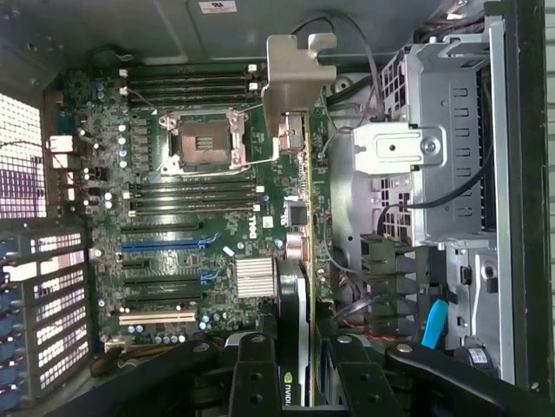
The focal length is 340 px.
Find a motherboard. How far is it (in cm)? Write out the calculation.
Position in the image: (195, 199)
Endpoints: (74, 209), (330, 198)
Span in the image = √((330 - 74)² + (209 - 198)²) = 256 px
Real span ≈ 29.4 cm
Distance from the camera = focal length × real span / span in the image = 340 × 29.4 / 256 = 39.0 cm
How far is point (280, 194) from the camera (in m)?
0.398
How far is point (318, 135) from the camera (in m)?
0.399
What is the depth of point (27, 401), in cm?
28.7
